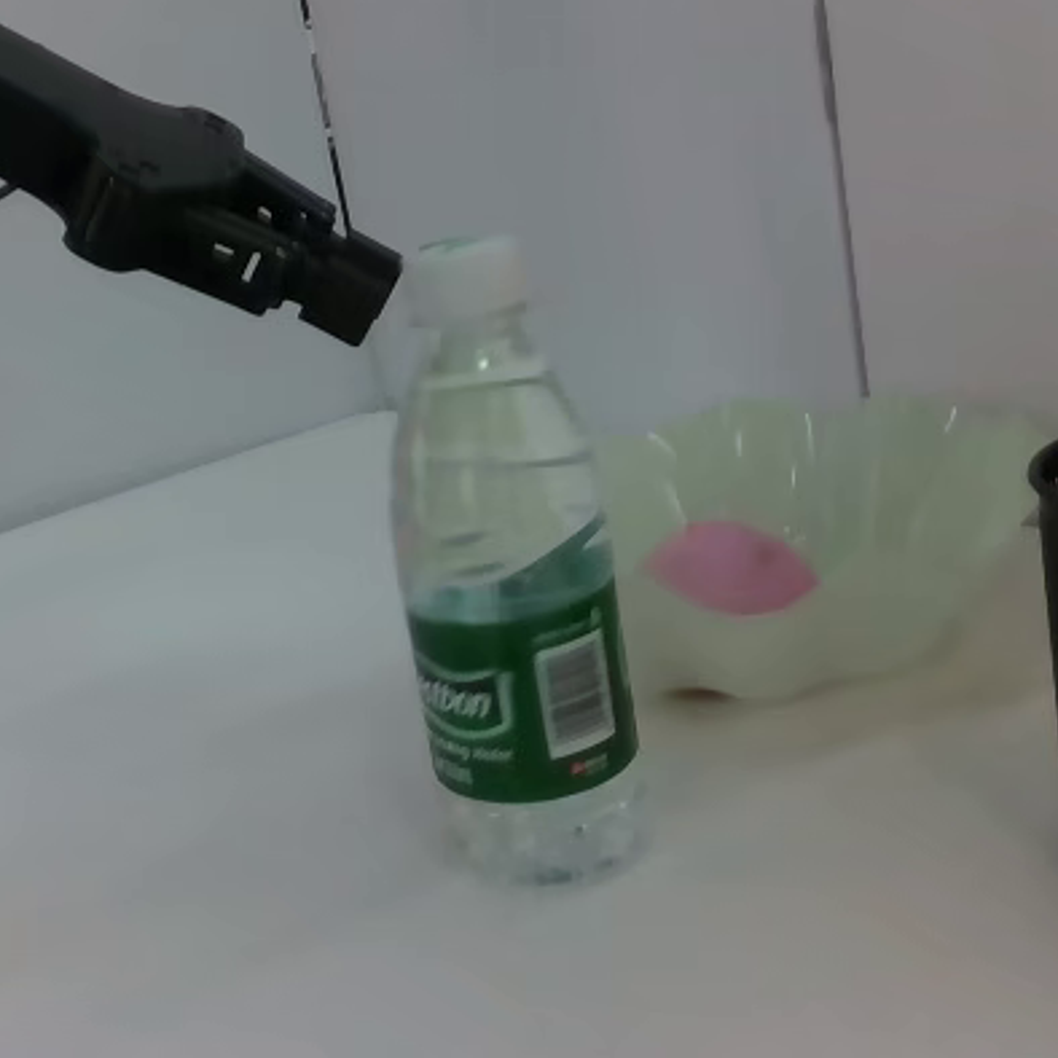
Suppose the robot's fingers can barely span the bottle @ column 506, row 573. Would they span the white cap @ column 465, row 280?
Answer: yes
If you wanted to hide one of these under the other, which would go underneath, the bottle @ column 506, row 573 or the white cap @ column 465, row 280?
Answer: the white cap
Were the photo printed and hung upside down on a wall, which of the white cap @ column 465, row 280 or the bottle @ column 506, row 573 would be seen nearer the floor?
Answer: the white cap
